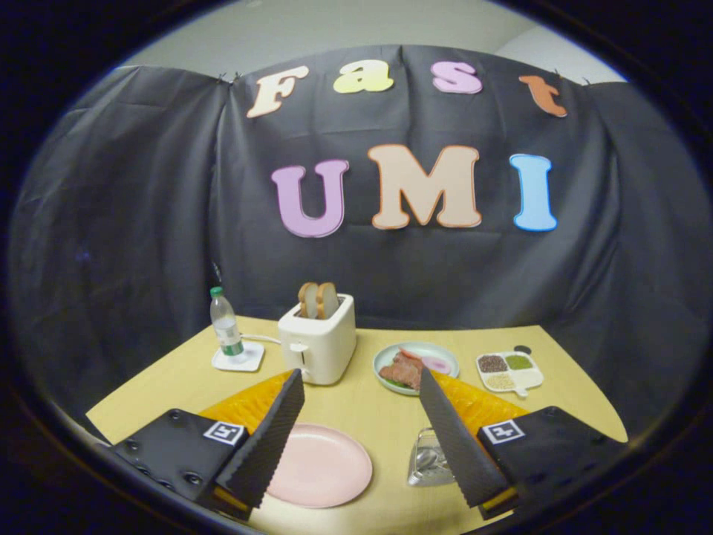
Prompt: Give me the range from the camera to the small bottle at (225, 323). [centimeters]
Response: 51.6 cm

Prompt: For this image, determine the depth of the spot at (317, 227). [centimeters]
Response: 78.2 cm

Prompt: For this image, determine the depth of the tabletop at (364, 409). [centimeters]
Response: 40.3 cm

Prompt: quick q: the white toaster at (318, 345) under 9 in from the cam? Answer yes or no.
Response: no

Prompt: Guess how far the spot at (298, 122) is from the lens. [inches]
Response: 27.2 in

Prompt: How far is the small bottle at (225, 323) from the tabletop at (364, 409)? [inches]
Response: 15.3 in

